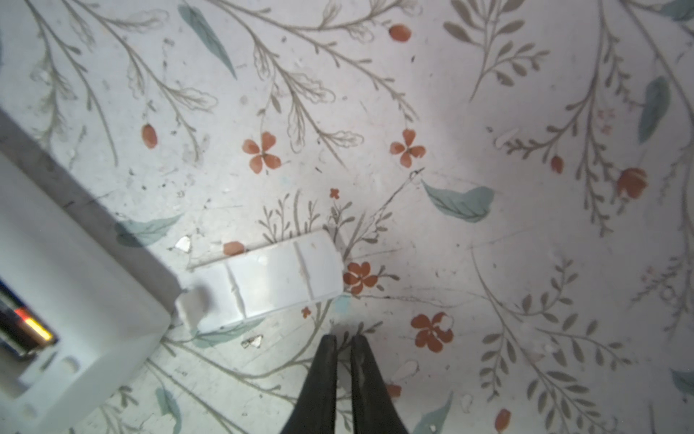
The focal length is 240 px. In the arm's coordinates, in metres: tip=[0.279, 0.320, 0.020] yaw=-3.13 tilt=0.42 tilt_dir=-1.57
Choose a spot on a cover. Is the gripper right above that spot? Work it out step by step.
Cover: at (274, 279)
Going straight down, the gripper lands at: (341, 344)
Error right in the picture: about -0.027 m
Error up in the picture: about 0.025 m
Picture right, in the arm's axes = (cos(yaw), sin(yaw)) = (cos(-3.13), sin(-3.13)) = (-1.000, -0.012)
Picture up, in the arm's axes = (-sin(yaw), cos(yaw)) = (0.012, -1.000)
Move = error right * picture right + error up * picture up = -0.027 * (-1.000, -0.012) + 0.025 * (0.012, -1.000) = (0.027, -0.025) m
New position = tip + move = (0.279, 0.320) + (0.027, -0.025) = (0.306, 0.295) m
Length of the move = sqrt(0.027^2 + (-0.025)^2) = 0.037 m
Lined up (within 0.02 m)? 0.037 >= 0.02, so no
